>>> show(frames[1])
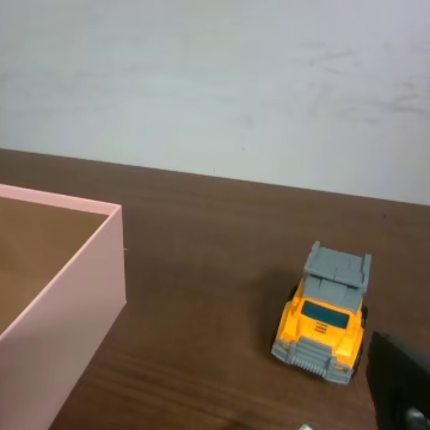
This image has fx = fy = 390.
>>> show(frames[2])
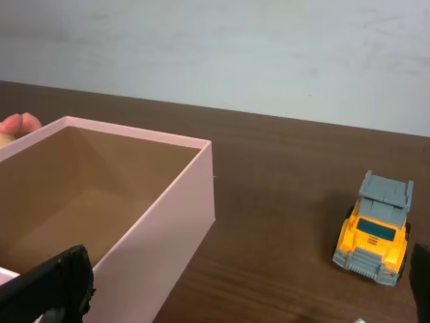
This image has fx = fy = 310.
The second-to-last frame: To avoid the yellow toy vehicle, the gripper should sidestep left.
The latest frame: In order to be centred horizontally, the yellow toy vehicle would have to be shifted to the left.
